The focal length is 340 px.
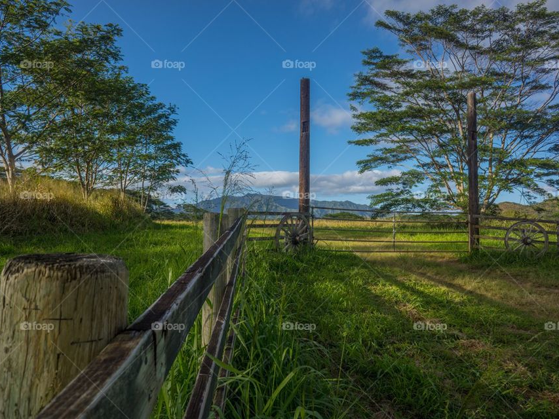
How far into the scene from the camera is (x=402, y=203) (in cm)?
1633

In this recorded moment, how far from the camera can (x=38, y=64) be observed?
40.8 ft

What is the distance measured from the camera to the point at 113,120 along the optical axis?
56.1ft

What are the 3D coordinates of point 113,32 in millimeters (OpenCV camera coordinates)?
(-7043, -7506, 14436)

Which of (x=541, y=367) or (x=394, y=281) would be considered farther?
(x=394, y=281)

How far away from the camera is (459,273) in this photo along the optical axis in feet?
24.4

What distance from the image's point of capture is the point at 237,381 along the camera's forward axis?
189 cm

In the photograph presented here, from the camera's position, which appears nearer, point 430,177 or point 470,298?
point 470,298

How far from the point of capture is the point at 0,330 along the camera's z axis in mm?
611

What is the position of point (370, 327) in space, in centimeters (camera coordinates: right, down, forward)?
(104, 135, 382)

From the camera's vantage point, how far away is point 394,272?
707 centimetres

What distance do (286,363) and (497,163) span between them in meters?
17.1

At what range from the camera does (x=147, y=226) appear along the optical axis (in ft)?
34.8

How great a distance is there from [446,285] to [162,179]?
1698 cm

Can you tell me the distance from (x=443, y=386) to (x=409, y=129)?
49.1 ft

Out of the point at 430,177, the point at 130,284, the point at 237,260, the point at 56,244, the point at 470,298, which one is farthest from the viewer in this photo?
the point at 430,177

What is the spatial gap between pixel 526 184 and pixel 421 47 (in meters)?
8.23

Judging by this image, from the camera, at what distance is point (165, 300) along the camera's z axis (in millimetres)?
728

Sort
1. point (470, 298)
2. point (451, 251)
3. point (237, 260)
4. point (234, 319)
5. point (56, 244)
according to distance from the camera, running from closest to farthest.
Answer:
point (234, 319) < point (237, 260) < point (470, 298) < point (56, 244) < point (451, 251)

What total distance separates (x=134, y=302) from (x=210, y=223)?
1347 mm

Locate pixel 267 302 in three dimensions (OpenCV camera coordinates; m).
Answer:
(-0.11, 0.84, 3.06)

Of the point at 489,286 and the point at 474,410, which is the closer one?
the point at 474,410

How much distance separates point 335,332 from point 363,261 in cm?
453
